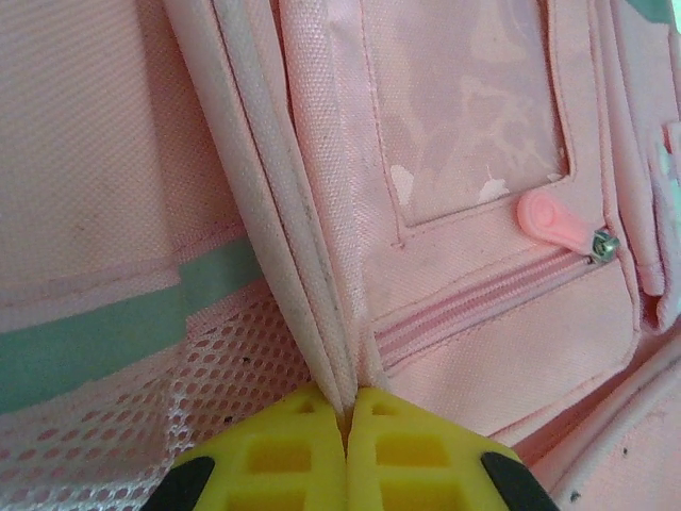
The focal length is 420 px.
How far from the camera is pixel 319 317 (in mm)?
78

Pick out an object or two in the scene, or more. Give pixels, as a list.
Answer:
- mesh side pocket (214,373)

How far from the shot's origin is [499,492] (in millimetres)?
54

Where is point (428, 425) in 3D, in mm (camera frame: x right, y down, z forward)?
(15, 29, 72)

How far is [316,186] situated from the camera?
0.272 feet

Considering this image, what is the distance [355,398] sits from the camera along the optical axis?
8.3 centimetres

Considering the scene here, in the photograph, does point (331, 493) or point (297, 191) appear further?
point (297, 191)

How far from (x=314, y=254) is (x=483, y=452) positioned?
1.68 inches

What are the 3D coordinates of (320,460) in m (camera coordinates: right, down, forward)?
(-0.003, 0.031, 0.063)

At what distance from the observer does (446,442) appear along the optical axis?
0.221 ft

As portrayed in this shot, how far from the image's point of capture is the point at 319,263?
3.08 inches

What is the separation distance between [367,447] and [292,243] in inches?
1.43

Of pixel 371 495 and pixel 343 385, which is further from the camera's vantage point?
pixel 343 385

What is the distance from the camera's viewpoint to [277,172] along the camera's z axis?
0.073 m

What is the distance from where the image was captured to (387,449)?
0.230 feet

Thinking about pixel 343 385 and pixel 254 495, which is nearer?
pixel 254 495

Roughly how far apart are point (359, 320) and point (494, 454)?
1.40 inches

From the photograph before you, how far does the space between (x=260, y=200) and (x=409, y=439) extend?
4.8cm
